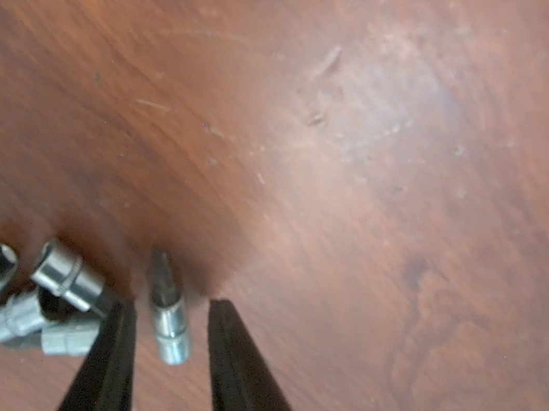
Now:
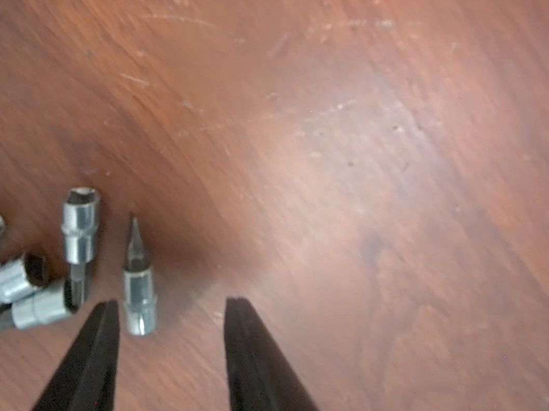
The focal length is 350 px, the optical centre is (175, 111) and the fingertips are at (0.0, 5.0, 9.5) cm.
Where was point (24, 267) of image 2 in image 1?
[38, 300]
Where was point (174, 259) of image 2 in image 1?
[201, 286]
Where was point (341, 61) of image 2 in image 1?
[402, 78]
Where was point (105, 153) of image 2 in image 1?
[122, 185]
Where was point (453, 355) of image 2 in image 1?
[489, 363]
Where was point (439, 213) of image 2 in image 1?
[494, 236]
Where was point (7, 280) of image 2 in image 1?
[21, 314]
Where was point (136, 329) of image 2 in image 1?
[170, 359]
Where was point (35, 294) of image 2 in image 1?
[52, 328]
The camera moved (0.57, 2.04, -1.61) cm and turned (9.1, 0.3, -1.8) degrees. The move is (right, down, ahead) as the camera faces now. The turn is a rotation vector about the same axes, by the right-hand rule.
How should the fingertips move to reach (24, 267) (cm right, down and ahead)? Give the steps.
Same point in image 1: (38, 300)
Lens distortion: small
Corrected for the turn = (38, 300) rotated by (-9.1, -0.3, 1.8) degrees = (14, 375)
Disparity in y = 375 - 267 = 108 px
Pixels from centre = 375 - 111 = 264 px
Depth = (focal length · move down - pixels from centre · move ahead) / disparity = (350 · 2.04 - 264 · (-1.61)) / 108 = (714 - (-425.04)) / 108 = 1139.04 / 108 = 10.5 cm
Right of the camera ≈ -4.6 cm
Down from the camera ≈ 4.4 cm
From the fingertips = (right, down, depth) - fingertips = (-4.6, 4.4, 10.5) - (0.0, 5.0, 9.5) = (-4.6, -0.6, 1.0) cm
Between the fingers? maybe
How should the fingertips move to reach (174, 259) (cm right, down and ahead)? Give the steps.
Same point in image 1: (201, 286)
Lens distortion: small
Corrected for the turn = (201, 286) rotated by (-9.1, -0.3, 1.8) degrees = (195, 363)
Disparity in y = 363 - 259 = 104 px
Pixels from centre = 363 - 111 = 252 px
Depth = (focal length · move down - pixels from centre · move ahead) / disparity = (350 · 2.04 - 252 · (-1.61)) / 104 = (714 - (-405.72)) / 104 = 1119.72 / 104 = 10.8 cm
Right of the camera ≈ 0.0 cm
Down from the camera ≈ 4.3 cm
From the fingertips = (right, down, depth) - fingertips = (0.0, 4.3, 10.8) - (0.0, 5.0, 9.5) = (0.0, -0.7, 1.3) cm
Between the fingers? maybe
